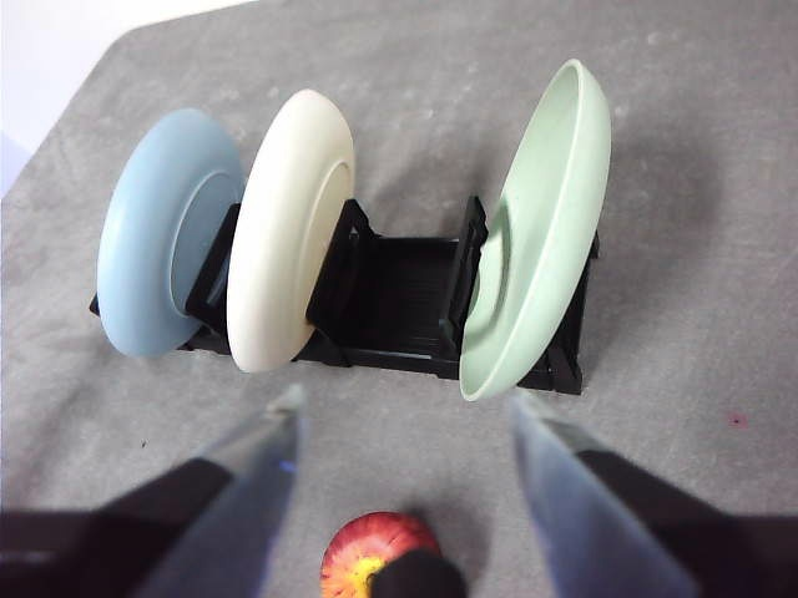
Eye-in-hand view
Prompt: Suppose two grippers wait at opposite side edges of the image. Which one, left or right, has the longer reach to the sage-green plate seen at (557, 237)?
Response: left

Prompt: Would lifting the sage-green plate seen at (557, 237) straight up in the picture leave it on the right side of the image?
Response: yes

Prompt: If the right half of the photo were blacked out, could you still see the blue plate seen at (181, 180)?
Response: yes

